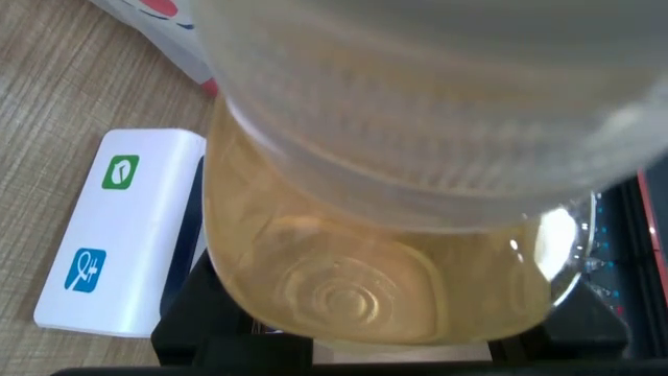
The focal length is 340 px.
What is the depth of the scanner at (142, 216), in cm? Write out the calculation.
Real size ~ 9.1 cm
Endpoints: (98, 333), (177, 128)
Apparent size = sqrt((177 - 98)**2 + (333 - 128)**2) = 220 px
Distance = focal length * real size / apparent size = 340 * 9.1 / 220 = 14.1 cm
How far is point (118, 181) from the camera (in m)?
0.155
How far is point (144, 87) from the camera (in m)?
0.197
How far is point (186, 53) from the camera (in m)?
0.183
